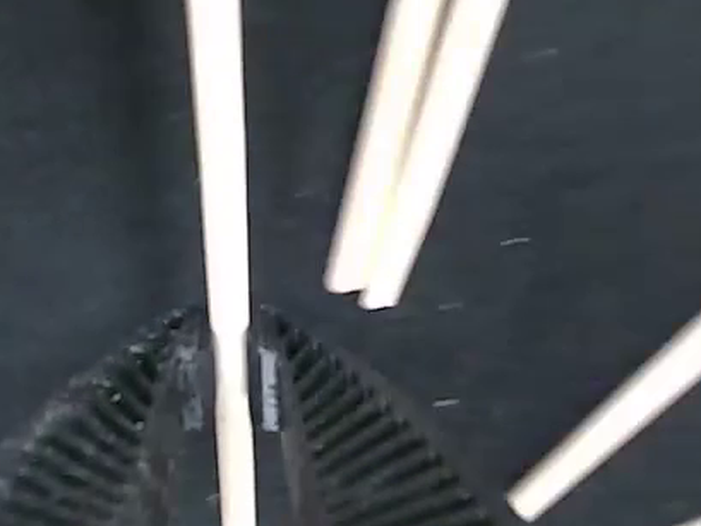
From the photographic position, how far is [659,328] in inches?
6.33

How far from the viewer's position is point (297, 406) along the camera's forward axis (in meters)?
0.105

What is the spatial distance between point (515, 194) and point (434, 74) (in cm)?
2.8

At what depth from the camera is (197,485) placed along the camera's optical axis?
0.540ft

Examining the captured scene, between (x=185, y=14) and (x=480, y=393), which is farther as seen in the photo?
(x=480, y=393)

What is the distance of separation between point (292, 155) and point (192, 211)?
2.0 centimetres

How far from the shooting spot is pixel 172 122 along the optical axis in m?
0.128

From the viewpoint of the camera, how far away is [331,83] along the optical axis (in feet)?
0.423

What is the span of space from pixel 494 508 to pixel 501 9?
7.8cm

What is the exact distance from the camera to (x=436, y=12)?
12.5 centimetres

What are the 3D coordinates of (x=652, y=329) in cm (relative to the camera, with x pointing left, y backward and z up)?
(-5.9, -16.0, -1.3)

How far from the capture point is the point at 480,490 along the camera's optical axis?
3.70 inches

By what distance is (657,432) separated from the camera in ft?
0.566

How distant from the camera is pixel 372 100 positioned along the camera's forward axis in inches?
5.16

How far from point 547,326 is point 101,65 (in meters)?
0.096

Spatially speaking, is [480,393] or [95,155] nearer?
[95,155]

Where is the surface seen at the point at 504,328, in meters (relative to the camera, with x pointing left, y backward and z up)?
(-0.030, -0.156, -0.013)

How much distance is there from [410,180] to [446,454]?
0.055 meters

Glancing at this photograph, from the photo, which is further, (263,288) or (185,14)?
(263,288)

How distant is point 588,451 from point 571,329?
0.098 feet

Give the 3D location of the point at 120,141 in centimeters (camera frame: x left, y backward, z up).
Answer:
(3.9, -12.8, 2.1)
